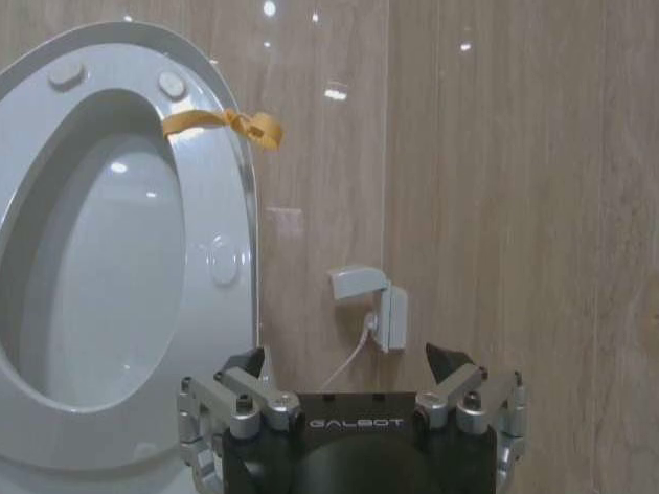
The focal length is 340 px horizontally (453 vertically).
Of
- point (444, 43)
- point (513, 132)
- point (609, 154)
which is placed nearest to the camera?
point (609, 154)

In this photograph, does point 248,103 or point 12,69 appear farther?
point 248,103

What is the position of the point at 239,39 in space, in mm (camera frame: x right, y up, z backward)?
(-199, 344, -751)

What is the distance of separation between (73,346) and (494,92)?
59.5 centimetres

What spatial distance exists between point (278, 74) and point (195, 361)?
21.21 inches

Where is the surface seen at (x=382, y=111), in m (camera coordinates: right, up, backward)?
(0.121, 0.233, -0.774)

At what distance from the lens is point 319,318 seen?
728 millimetres

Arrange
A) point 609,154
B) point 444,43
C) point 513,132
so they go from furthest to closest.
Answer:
1. point 444,43
2. point 513,132
3. point 609,154

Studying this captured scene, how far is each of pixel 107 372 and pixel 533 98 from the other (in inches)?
22.31

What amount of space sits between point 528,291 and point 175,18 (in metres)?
0.780

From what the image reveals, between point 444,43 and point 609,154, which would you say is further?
point 444,43

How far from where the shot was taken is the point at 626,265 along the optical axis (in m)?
0.277

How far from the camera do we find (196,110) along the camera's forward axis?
44.6cm

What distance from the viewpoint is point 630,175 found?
276mm

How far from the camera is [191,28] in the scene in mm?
740

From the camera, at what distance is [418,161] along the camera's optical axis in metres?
0.687

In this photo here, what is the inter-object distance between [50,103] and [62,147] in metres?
0.043

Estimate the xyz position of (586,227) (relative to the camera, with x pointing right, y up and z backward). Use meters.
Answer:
(0.243, 0.014, -0.314)

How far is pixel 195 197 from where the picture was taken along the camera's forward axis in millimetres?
420

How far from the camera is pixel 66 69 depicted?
43.4 cm

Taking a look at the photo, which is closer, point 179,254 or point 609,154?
point 609,154

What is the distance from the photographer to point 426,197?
65.2 cm

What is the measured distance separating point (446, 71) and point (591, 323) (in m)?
0.395
